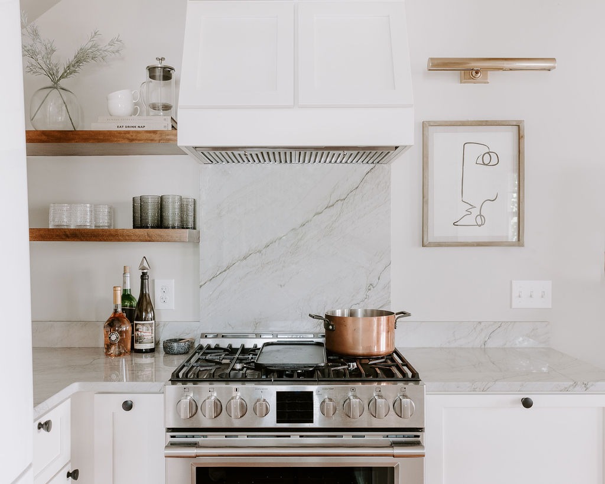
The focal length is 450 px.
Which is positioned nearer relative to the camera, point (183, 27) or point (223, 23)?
point (223, 23)

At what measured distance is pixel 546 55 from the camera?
2.01 meters

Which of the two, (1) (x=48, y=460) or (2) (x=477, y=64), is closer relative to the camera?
(1) (x=48, y=460)

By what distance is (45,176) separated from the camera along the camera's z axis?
203 centimetres

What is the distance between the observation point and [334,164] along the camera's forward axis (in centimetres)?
200

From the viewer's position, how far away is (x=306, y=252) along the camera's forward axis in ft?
6.52

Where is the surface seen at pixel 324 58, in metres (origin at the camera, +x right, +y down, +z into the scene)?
(0.08, -0.67, 1.63)

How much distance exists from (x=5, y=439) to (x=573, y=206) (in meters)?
2.19

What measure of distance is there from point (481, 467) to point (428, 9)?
73.5 inches

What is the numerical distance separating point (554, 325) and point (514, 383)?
0.70 m

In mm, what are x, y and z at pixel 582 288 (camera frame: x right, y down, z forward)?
(1260, 210, 2016)

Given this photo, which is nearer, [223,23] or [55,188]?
[223,23]

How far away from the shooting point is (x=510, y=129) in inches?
78.6

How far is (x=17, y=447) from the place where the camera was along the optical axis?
916 mm

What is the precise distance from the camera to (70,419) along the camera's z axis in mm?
1436

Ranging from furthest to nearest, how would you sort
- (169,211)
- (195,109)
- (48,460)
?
(169,211)
(195,109)
(48,460)

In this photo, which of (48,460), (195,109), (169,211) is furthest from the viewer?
(169,211)

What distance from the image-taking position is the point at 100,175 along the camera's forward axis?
2033 mm

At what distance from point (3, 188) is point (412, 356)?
60.1 inches

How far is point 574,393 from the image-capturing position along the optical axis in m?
1.47

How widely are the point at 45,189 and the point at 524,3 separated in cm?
232

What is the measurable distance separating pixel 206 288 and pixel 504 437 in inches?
50.4

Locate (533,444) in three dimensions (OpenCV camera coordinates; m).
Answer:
(0.76, 0.67, 1.48)
